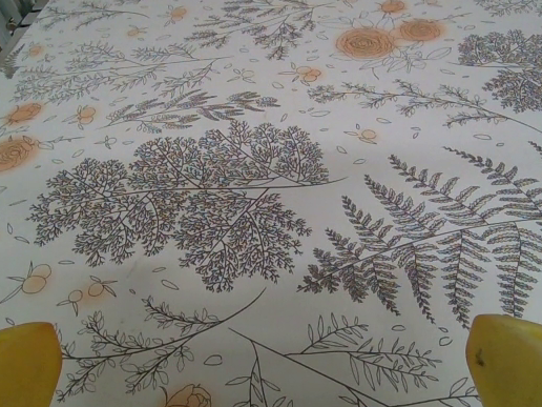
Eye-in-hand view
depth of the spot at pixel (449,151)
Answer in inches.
~8.5 in

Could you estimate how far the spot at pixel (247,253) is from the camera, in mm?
~185 mm

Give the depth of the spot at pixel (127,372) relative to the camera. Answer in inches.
~6.1 in

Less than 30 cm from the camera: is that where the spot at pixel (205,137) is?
Yes

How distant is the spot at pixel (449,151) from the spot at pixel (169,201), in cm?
~14.7 cm

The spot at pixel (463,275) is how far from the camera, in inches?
~6.8 in

